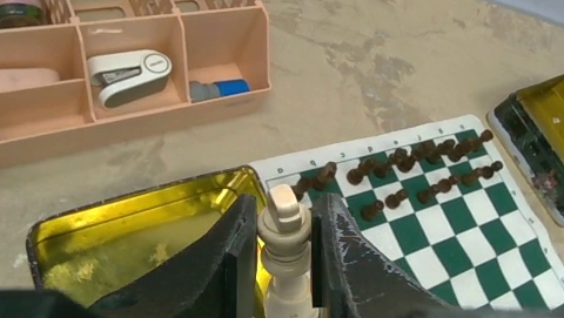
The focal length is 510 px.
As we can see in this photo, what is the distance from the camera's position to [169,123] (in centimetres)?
45.3

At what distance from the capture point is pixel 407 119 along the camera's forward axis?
58.5cm

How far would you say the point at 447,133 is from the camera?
0.596 metres

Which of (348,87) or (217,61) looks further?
(348,87)

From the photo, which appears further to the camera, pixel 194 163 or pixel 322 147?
pixel 322 147

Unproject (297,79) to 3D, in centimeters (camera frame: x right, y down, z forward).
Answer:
(1.8, -8.8, 55.1)

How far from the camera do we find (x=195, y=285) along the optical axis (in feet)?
0.275

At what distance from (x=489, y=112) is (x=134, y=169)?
450 mm

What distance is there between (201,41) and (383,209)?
9.56 inches

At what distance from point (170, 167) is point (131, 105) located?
0.064 meters

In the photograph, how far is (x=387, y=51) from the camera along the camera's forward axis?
24.66 inches

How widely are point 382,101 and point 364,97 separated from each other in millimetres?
24

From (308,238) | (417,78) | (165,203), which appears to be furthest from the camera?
(417,78)

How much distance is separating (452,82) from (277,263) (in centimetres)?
56.4

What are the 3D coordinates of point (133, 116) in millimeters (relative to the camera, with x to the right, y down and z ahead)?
(-119, -35, 417)

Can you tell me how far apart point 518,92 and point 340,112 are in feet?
0.779

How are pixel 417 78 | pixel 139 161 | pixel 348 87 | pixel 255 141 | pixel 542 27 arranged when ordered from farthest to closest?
1. pixel 542 27
2. pixel 417 78
3. pixel 348 87
4. pixel 255 141
5. pixel 139 161

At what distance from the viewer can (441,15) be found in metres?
0.704

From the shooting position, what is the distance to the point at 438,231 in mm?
526

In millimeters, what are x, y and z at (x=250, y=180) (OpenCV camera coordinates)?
(-25, 17, 419)

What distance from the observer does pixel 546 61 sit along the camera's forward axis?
2.460ft

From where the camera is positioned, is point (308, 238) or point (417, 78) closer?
point (308, 238)

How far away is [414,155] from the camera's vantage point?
0.521m
